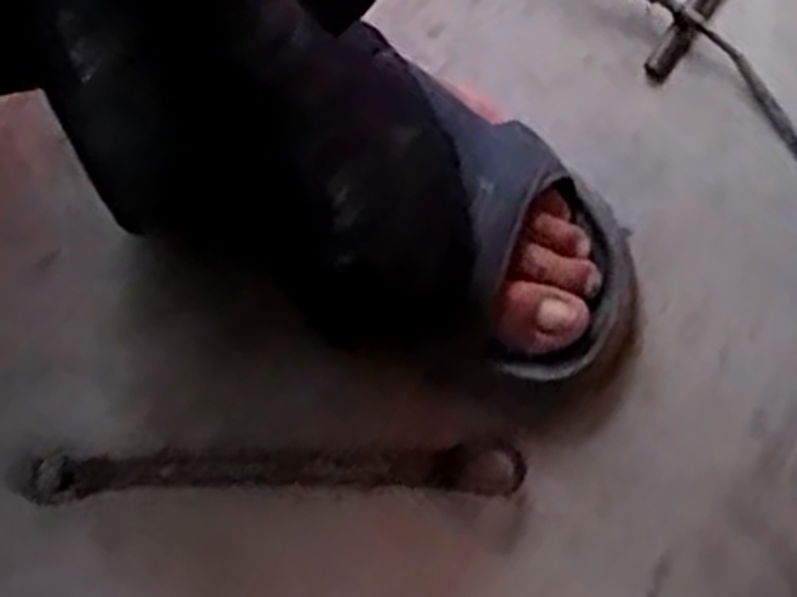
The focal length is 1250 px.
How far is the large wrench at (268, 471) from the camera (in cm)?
57.4
